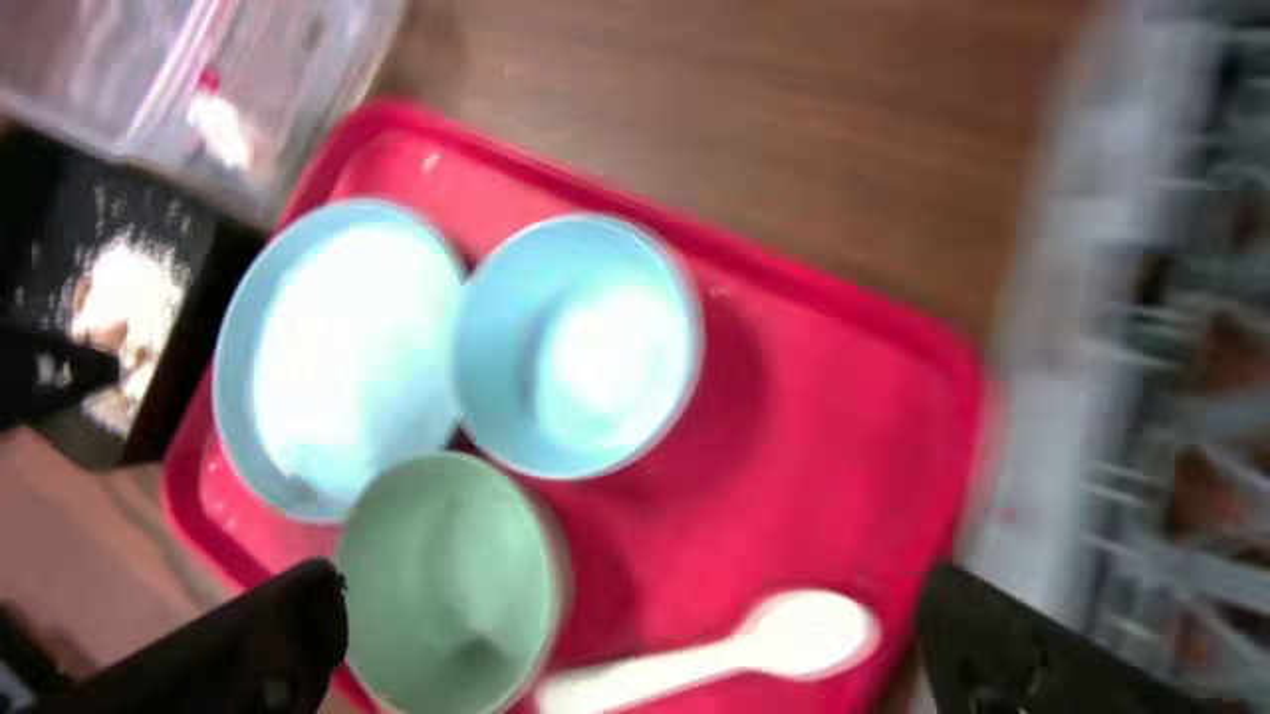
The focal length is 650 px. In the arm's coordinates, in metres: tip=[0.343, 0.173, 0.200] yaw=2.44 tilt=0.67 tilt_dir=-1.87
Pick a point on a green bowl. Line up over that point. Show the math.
Green bowl: at (447, 558)
Spot straight below the gripper: (770, 511)
Error right in the picture ≈ -0.169 m
Error up in the picture ≈ -0.028 m
Picture right, in the arm's axes = (cos(yaw), sin(yaw)) = (cos(2.44), sin(2.44)) = (-0.764, 0.645)
Picture up, in the arm's axes = (-sin(yaw), cos(yaw)) = (-0.645, -0.764)
Move = error right × picture right + error up × picture up = -0.169 × (-0.764, 0.645) + (-0.028) × (-0.645, -0.764) = (0.147, -0.088) m
Goal = tip + move = (0.343, 0.173) + (0.147, -0.088) = (0.490, 0.085) m
Distance to move = √(0.147² + (-0.088)²) = 0.171 m
Already lined up (within 0.02 m)? 0.171 ≥ 0.02, so no
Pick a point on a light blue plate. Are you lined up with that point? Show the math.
Light blue plate: at (332, 395)
Spot straight below the gripper: (770, 511)
Error right in the picture ≈ -0.256 m
Error up in the picture ≈ 0.063 m
Picture right, in the arm's axes = (cos(yaw), sin(yaw)) = (cos(2.44), sin(2.44)) = (-0.764, 0.645)
Picture up, in the arm's axes = (-sin(yaw), cos(yaw)) = (-0.645, -0.764)
Move = error right × picture right + error up × picture up = -0.256 × (-0.764, 0.645) + 0.063 × (-0.645, -0.764) = (0.155, -0.213) m
Goal = tip + move = (0.343, 0.173) + (0.155, -0.213) = (0.498, -0.040) m
Distance to move = √(0.155² + (-0.213)²) = 0.263 m
Lined up (within 0.02 m)? 0.263 ≥ 0.02, so no
